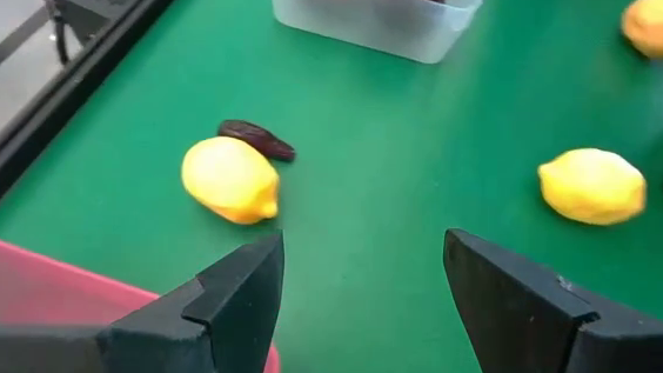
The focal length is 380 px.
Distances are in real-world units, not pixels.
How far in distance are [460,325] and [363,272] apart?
7.2 centimetres

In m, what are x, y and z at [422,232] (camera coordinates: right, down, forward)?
(0.067, 0.034, 0.281)

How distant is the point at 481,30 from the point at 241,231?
31.6 cm

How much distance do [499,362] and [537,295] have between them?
0.077ft

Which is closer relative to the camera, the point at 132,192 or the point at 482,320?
the point at 482,320

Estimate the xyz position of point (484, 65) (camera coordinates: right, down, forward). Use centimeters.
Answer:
(14.9, -11.7, 36.7)

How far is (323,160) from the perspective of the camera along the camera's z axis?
302 mm

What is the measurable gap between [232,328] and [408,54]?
1.105 ft

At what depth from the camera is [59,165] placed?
0.923 feet

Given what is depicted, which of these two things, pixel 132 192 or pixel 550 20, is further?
pixel 550 20

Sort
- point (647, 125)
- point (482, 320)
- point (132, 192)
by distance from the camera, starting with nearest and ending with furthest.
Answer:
point (482, 320) < point (132, 192) < point (647, 125)

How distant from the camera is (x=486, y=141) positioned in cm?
32.5

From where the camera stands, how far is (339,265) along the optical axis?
26.4cm

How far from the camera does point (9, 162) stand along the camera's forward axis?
268 millimetres

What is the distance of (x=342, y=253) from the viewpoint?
0.878 feet

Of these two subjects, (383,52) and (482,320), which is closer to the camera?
(482,320)

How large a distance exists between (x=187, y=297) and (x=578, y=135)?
0.371 m

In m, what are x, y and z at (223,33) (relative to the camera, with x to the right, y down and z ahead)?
(-0.101, -0.144, 0.358)

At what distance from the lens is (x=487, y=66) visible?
0.367 m

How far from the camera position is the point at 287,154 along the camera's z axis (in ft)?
0.963

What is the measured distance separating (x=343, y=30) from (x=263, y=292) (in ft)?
1.041

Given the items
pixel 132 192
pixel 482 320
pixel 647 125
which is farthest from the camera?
pixel 647 125

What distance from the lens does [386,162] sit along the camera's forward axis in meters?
0.305
